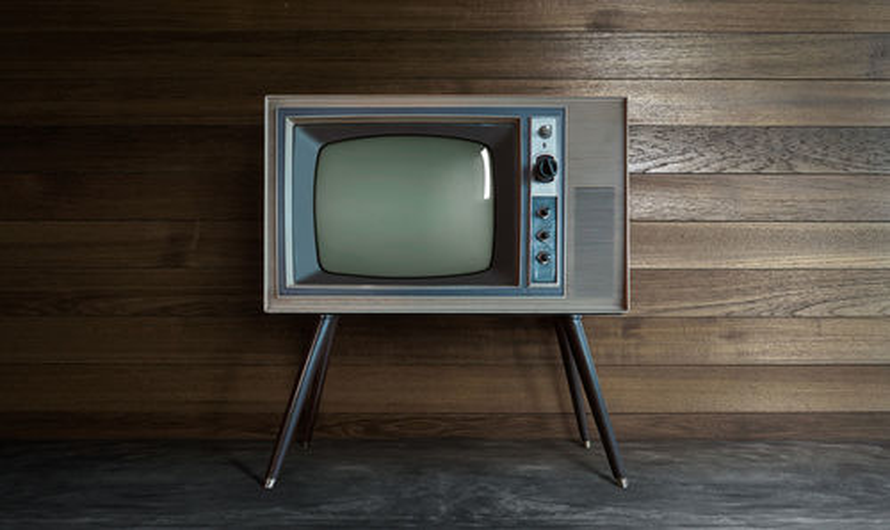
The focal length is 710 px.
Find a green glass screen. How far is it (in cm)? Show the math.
Position in the image: (404, 207)
Opposite edges: (315, 207), (493, 207)
Apparent size = 493 − 315 = 178 px
Actual size ≈ 38.0 cm
Distance = focal length × actual size / apparent size = 710 × 38.0 / 178 = 151.6 cm
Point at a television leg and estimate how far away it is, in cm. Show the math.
Position in the image: (301, 393)
Opposite edges: (266, 488), (331, 315)
Apparent size = √((331 − 266)² + (488 − 315)²) = 185 px
Actual size ≈ 39.4 cm
Distance = focal length × actual size / apparent size = 710 × 39.4 / 185 = 151.2 cm
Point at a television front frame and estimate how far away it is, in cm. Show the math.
Position in the image: (577, 171)
Opposite edges: (267, 207), (623, 210)
Apparent size = √((623 − 267)² + (210 − 207)²) = 356 px
Actual size ≈ 74.0 cm
Distance = focal length × actual size / apparent size = 710 × 74.0 / 356 = 147.6 cm
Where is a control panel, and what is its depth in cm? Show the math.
Position in the image: (545, 201)
Opposite edges: (545, 116), (545, 285)
Apparent size = 285 − 116 = 169 px
Actual size ≈ 34.9 cm
Distance = focal length × actual size / apparent size = 710 × 34.9 / 169 = 146.6 cm
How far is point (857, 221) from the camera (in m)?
1.818
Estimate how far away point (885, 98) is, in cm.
181.9
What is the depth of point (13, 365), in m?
1.806
